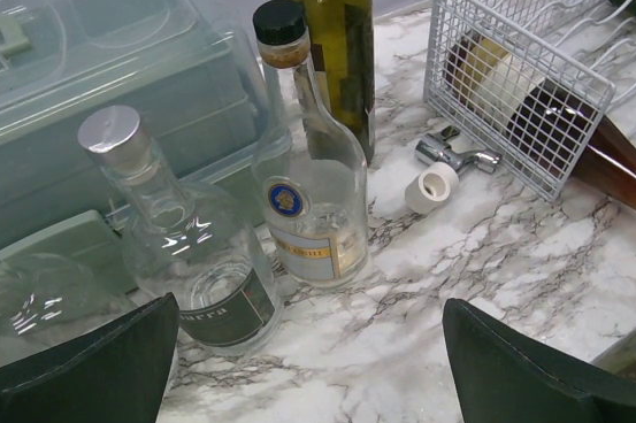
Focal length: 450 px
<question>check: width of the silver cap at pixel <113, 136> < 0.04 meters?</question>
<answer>yes</answer>
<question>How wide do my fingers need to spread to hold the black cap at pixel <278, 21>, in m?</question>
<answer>around 0.027 meters</answer>
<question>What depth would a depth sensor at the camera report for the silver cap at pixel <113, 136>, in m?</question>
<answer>around 0.225 meters</answer>
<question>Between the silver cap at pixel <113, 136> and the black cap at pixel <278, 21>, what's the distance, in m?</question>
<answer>around 0.104 meters</answer>
